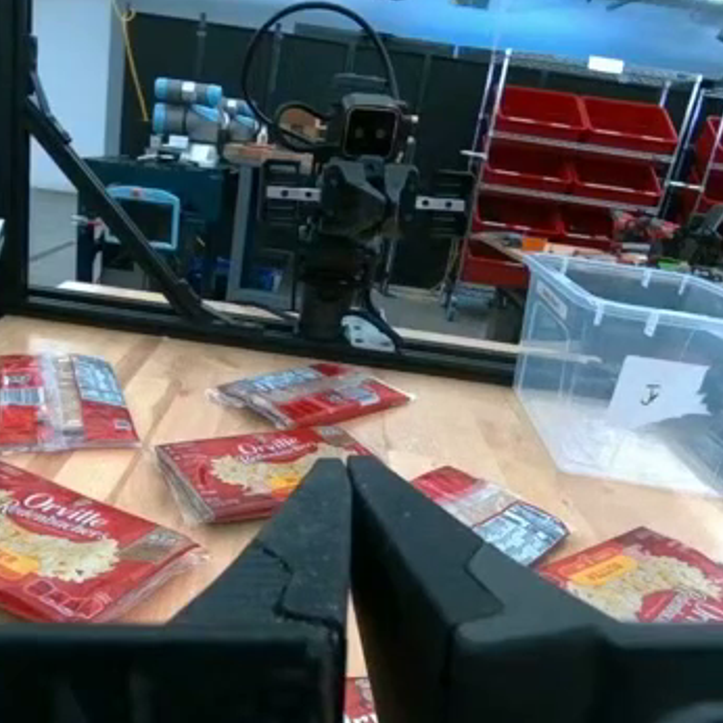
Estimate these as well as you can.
lateral/vertical alignment correction for the red popcorn bag seen at (32, 544)
Say it as you would aloud.
Left: fourteen centimetres; down: sixteen centimetres.
Along the approach direction, how far is the red popcorn bag seen at (32, 544) past the fingertips? Say it as you would aloud.
Twenty centimetres.
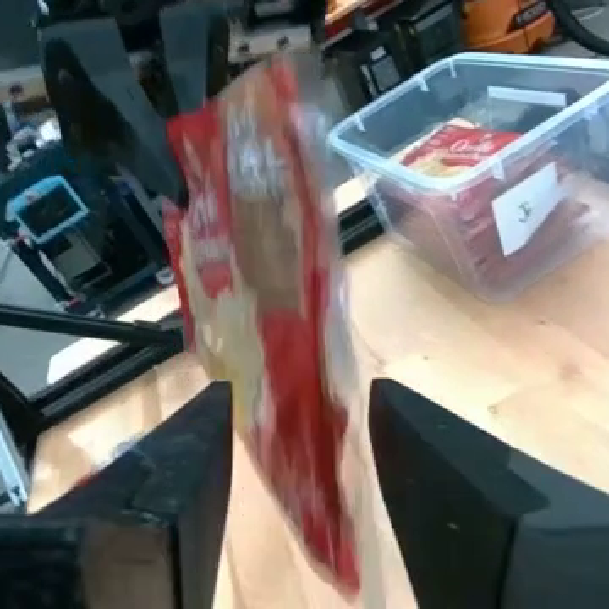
Along the approach direction, how far is the white label seen at (523, 205) past the fingertips? Say it as you would aloud.
Thirty-five centimetres.
